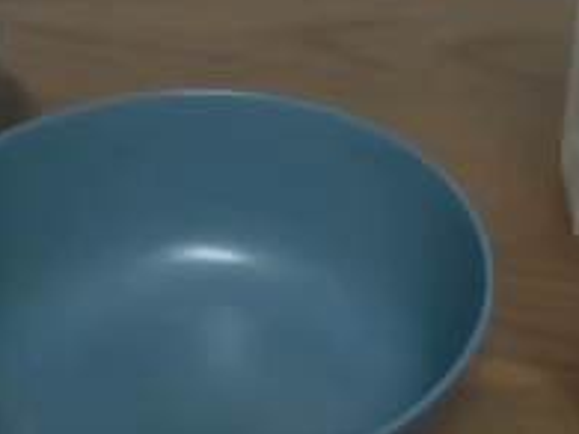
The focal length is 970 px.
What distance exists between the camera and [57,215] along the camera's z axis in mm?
339

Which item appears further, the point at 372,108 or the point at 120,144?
the point at 372,108

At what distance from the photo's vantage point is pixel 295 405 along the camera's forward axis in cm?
31.9

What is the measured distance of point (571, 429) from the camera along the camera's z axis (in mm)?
312

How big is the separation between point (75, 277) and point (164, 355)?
4.2 centimetres

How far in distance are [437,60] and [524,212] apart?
135 millimetres

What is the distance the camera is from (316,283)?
35.4 cm

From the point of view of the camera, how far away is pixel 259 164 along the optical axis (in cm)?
35.5

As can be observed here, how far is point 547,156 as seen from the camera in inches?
17.28

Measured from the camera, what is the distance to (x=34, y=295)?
1.099ft

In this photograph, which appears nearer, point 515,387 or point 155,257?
point 515,387

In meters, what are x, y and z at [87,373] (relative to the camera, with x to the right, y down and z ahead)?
(-0.063, 0.049, 0.328)

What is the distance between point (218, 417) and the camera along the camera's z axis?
31.5 centimetres

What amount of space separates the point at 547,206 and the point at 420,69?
0.125 m

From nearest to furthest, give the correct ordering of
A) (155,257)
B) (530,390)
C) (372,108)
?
(530,390)
(155,257)
(372,108)

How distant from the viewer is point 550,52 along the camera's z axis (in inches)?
20.54

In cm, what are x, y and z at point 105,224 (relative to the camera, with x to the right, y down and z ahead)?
(-6.3, 0.2, 35.2)

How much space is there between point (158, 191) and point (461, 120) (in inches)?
6.68

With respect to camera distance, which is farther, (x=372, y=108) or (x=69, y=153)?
(x=372, y=108)

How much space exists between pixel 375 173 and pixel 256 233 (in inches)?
2.17

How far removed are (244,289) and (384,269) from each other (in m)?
0.053

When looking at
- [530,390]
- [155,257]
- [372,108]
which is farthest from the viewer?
[372,108]

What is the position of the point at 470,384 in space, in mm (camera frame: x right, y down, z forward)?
(62, 57, 328)
